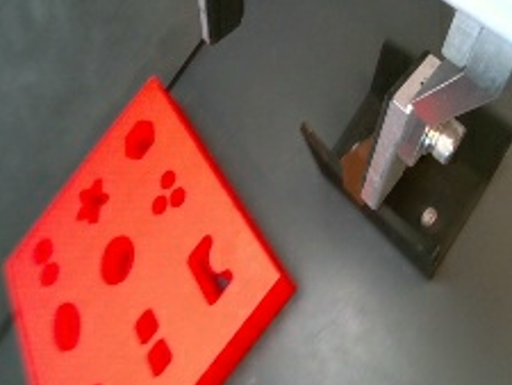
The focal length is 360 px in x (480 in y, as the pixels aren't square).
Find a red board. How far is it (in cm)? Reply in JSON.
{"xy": [146, 281], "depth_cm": 32.2}
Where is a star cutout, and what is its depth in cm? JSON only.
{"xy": [92, 199], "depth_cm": 38.7}
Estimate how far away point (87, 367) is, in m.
0.317
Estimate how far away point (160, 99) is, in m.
0.382
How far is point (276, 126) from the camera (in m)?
0.380
